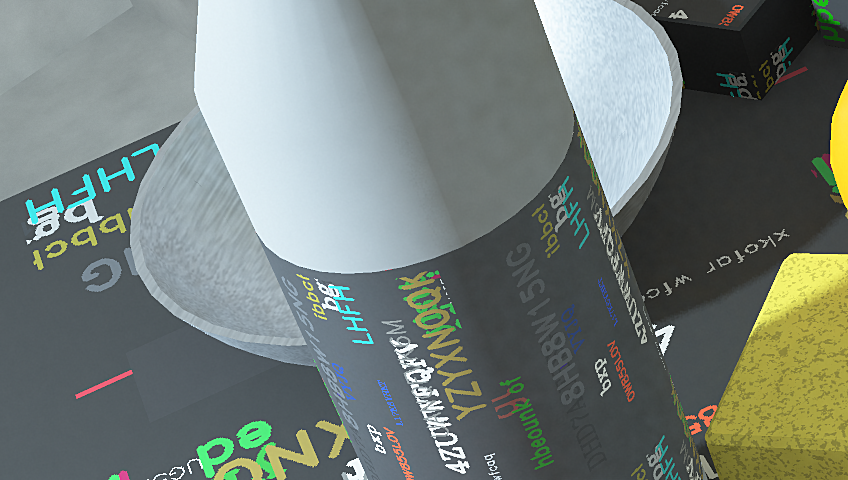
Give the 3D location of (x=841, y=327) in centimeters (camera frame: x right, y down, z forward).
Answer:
(10.7, 2.3, 77.2)

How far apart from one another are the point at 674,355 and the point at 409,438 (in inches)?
6.62

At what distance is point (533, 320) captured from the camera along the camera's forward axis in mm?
655

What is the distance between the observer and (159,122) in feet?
7.087

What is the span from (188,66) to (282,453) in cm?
137.9

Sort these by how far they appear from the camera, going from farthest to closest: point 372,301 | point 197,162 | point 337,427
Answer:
point 197,162 → point 337,427 → point 372,301

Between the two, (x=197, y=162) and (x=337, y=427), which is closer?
(x=337, y=427)

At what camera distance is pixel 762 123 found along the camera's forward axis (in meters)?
0.895

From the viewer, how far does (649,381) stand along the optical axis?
0.691 m

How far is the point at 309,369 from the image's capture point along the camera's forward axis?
87.3 centimetres

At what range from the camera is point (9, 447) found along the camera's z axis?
890 mm

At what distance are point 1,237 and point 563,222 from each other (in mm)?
367

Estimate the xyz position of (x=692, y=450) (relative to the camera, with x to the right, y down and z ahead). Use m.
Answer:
(0.064, 0.050, 0.718)

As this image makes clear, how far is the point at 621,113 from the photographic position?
887 millimetres

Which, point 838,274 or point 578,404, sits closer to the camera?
point 578,404

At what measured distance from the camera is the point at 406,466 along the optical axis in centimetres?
68.2

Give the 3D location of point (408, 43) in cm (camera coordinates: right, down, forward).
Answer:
(-0.3, -4.0, 61.6)

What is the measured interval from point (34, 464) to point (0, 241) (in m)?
0.120

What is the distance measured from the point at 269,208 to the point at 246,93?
30 mm

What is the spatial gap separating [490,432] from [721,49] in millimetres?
261

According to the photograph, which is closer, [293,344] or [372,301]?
[372,301]

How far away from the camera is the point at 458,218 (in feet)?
2.082

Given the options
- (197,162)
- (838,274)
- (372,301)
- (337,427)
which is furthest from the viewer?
(197,162)
